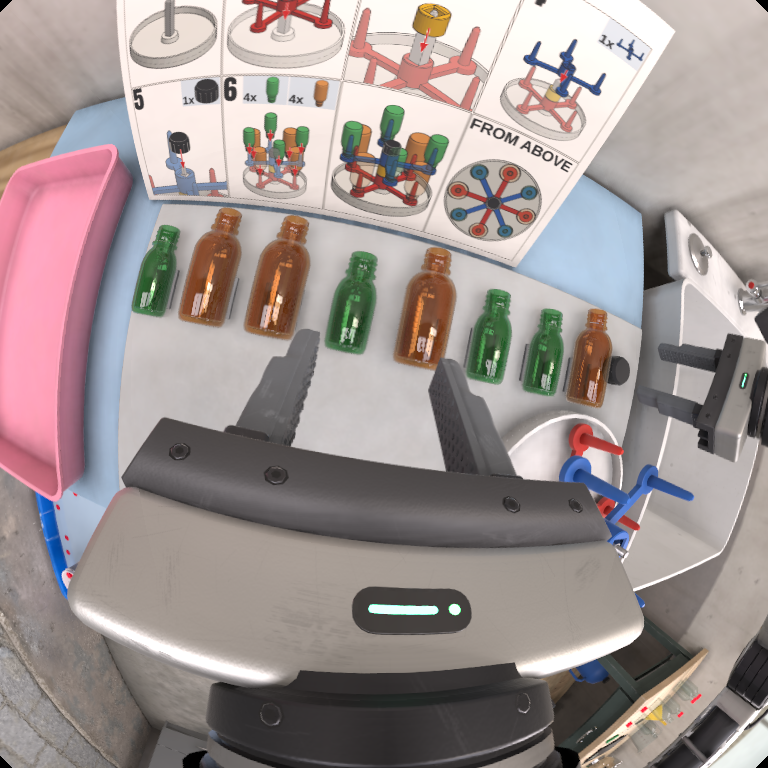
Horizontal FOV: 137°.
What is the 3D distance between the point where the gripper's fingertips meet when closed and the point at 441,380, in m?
0.032

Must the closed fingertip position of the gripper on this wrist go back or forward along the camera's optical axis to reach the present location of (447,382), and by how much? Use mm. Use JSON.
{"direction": "back", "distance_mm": 18}

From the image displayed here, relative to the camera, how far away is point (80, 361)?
0.805ft

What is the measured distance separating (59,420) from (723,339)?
1.073 metres

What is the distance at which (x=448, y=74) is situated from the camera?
0.151 meters

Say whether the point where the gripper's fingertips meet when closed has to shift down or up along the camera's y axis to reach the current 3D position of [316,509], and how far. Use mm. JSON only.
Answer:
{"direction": "down", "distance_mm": 33}

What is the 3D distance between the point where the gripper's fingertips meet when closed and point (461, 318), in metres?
0.181

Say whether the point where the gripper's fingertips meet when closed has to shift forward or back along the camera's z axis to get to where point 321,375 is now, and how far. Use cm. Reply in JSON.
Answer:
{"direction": "forward", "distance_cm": 14.0}

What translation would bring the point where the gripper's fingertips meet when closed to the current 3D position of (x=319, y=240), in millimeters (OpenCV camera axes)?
(-58, -126, 129)

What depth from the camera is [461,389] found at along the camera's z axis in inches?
5.05

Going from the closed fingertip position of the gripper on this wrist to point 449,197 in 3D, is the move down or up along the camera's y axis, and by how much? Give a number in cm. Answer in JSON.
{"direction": "up", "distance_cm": 15.7}

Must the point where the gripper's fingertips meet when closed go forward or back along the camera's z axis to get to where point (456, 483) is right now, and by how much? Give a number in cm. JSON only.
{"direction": "back", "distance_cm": 8.5}

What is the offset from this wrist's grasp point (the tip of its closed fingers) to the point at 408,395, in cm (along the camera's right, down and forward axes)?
(2.7, 2.1, 15.3)

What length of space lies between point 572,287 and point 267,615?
0.412m

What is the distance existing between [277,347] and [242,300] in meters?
0.058

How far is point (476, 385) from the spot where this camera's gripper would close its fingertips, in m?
0.188

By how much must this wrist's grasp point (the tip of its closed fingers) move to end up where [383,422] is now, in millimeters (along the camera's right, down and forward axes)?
(3, 47, 151)

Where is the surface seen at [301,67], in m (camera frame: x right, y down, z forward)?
(-0.061, -0.234, 0.150)

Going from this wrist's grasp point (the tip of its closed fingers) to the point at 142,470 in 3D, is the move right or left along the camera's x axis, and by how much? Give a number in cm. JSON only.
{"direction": "left", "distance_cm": 4.2}

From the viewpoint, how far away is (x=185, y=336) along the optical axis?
0.271 m
